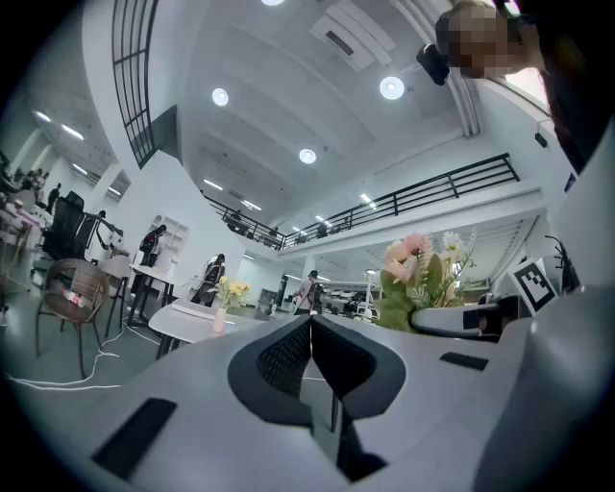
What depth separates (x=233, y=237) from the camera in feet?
12.533

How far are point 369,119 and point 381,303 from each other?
4724 millimetres

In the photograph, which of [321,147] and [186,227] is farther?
[321,147]

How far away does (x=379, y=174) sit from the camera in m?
4.173

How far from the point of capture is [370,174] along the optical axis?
4.253 metres

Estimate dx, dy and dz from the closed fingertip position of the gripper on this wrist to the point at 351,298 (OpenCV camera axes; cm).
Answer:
(87.2, 104.6, 270.5)

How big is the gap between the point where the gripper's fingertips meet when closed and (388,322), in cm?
10.1

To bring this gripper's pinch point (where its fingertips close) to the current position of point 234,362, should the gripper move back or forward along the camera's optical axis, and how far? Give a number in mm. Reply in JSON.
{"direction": "back", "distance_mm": 61}

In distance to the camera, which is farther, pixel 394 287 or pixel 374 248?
pixel 374 248

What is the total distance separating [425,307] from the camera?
0.437 feet

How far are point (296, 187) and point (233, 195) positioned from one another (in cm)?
312.8

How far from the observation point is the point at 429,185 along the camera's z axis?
2398mm

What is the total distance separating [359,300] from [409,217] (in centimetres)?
184.2

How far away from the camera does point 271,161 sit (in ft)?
15.372

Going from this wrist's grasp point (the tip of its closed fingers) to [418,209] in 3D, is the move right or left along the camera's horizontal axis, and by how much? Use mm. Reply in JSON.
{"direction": "right", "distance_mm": 2034}

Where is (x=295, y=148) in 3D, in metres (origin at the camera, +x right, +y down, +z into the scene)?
(-0.410, -3.103, 4.160)

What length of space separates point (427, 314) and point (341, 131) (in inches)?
188.88

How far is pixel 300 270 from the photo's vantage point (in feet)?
18.699

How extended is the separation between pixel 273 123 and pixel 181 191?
320.9 cm

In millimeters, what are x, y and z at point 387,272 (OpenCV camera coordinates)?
(105, 37, 177)

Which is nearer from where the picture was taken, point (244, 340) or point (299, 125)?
point (244, 340)

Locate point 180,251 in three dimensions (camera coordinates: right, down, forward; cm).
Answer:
(-300.0, 15.0, 275.8)

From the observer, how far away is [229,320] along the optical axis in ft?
2.785

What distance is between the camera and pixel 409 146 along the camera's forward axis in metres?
3.196

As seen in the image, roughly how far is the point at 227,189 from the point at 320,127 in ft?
15.922

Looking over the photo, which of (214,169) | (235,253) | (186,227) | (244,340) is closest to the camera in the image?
(244,340)

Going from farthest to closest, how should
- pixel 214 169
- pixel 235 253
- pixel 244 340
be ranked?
pixel 214 169
pixel 235 253
pixel 244 340
